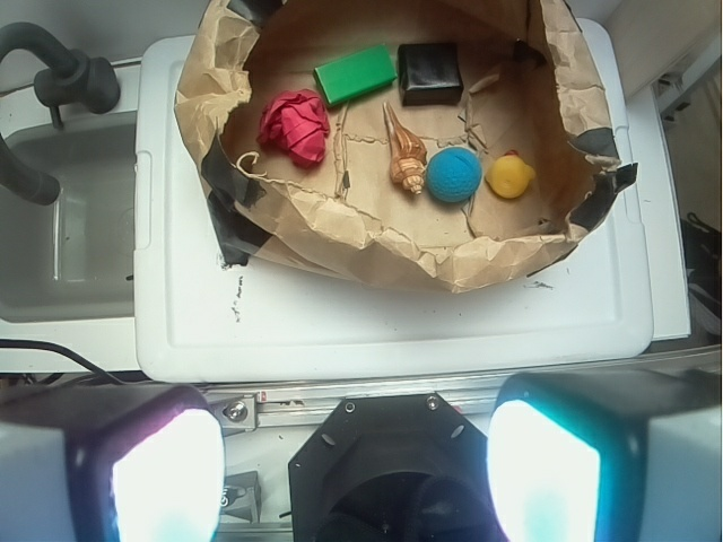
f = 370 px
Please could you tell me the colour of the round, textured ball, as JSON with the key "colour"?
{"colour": "blue"}

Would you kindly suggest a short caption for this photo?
Small objects in a paper bag

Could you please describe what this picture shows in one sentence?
A robot's gripper camera looks down at an open brown paper container holding several small colourful objects, set on a white plastic surface beside a grey sink.

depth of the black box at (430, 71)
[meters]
0.283

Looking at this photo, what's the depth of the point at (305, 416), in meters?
0.281

